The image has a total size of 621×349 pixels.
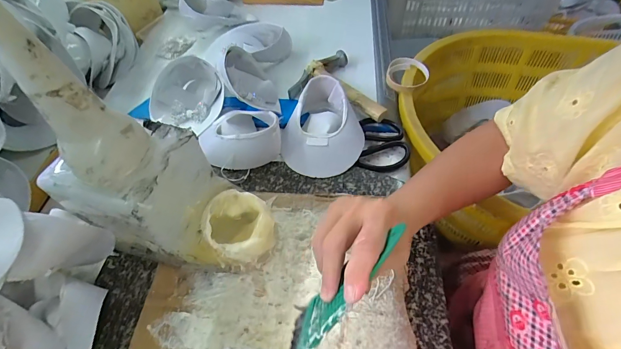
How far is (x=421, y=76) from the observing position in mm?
601

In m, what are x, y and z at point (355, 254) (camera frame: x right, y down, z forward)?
(0.031, 0.054, 0.217)

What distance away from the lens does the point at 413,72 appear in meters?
0.597

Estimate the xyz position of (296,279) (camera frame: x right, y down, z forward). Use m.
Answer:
(-0.015, 0.113, 0.348)

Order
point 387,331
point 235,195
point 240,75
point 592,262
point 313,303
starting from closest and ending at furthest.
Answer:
point 592,262
point 313,303
point 387,331
point 235,195
point 240,75

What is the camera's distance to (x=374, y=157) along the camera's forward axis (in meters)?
0.487

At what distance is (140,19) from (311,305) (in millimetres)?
726

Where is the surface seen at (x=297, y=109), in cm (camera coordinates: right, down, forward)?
(-1.9, -10.1, 49.1)

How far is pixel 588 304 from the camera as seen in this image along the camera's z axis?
206mm

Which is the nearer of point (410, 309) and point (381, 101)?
point (410, 309)

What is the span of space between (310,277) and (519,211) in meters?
0.277

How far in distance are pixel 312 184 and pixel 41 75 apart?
0.294 m

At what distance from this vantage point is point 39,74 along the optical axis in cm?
22.8

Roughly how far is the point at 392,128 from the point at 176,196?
0.340m

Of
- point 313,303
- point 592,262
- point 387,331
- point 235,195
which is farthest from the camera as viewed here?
point 235,195

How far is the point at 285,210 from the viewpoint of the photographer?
403mm

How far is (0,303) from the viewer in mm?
286

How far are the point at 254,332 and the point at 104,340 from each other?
0.494 feet

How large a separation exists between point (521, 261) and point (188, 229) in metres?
0.296

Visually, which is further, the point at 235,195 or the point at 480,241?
the point at 480,241

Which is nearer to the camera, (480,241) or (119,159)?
(119,159)

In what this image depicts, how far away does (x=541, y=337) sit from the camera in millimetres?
224

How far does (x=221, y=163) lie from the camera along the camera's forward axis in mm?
448
